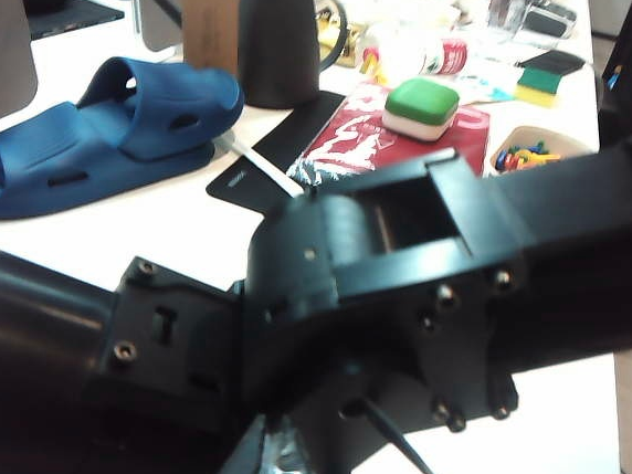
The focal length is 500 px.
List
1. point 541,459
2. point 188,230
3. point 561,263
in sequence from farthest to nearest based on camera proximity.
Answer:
point 188,230 → point 541,459 → point 561,263

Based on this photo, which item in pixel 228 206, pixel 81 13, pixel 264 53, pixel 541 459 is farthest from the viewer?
pixel 81 13

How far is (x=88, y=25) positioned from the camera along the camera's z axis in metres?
0.926

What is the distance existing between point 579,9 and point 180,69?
1.088 m

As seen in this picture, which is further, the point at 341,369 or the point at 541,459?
the point at 541,459

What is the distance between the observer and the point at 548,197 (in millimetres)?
126

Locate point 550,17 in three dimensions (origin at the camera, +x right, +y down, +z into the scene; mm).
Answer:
(477, -447, 1018)

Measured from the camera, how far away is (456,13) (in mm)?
981

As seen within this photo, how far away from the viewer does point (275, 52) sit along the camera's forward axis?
709 millimetres

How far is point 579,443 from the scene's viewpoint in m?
0.371

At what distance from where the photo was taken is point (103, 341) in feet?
0.413

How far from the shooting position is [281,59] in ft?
2.347

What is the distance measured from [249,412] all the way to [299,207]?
0.191 feet

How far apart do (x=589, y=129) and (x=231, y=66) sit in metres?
0.545

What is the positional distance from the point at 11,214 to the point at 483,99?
67.2 cm

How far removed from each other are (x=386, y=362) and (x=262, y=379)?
0.032 m

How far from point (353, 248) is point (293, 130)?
1.941 ft

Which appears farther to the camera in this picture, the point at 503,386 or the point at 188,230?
the point at 188,230

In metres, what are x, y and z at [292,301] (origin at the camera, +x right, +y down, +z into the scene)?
(-0.006, 0.015, 0.121)

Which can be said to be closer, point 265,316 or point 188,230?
point 265,316

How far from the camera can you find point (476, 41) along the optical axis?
3.283ft

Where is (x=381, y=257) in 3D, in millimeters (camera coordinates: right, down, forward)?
(15, 5, 116)

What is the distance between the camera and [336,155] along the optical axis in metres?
0.648
